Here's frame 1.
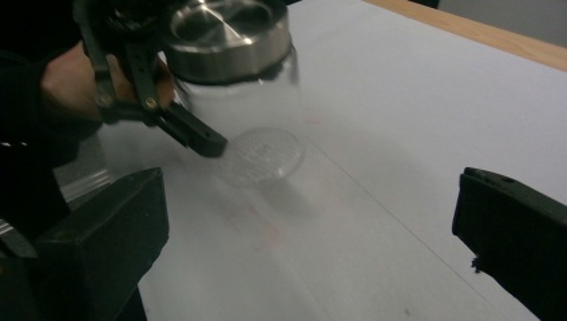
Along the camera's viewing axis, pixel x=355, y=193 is 0.263 m out.
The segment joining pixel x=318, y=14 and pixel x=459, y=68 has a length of 0.267 m.
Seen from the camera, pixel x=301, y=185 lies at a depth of 0.275 m.
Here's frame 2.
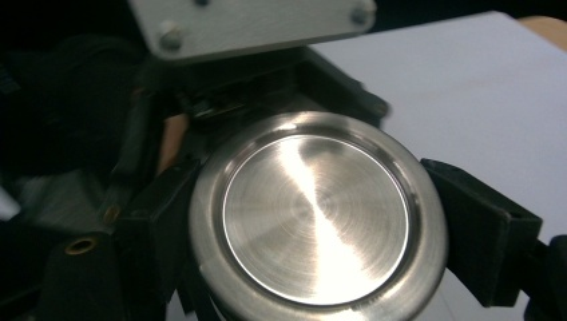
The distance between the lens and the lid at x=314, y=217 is 0.077 m.
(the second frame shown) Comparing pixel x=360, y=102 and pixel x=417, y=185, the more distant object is pixel x=360, y=102.
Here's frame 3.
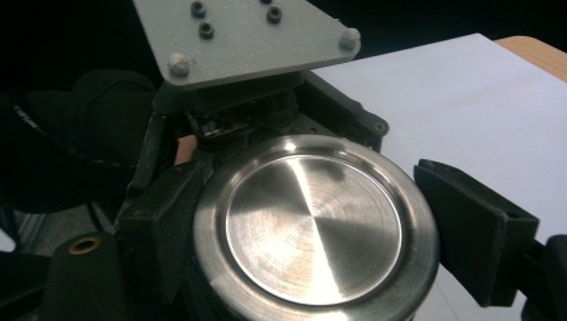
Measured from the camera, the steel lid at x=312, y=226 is 0.078 m away.
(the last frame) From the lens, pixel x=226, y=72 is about 0.081 m away.
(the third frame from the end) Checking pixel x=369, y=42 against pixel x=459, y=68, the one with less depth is pixel x=459, y=68.
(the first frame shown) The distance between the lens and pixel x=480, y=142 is 0.286 m.
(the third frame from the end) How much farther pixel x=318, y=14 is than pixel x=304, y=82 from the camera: 0.139 m.
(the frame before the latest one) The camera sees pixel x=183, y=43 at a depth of 0.069 m.
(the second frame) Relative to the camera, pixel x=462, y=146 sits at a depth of 0.292 m.
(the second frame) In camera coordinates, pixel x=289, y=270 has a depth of 0.071 m.
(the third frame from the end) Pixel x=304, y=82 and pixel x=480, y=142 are 0.214 m apart.
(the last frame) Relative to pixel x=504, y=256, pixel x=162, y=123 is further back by 0.060 m.
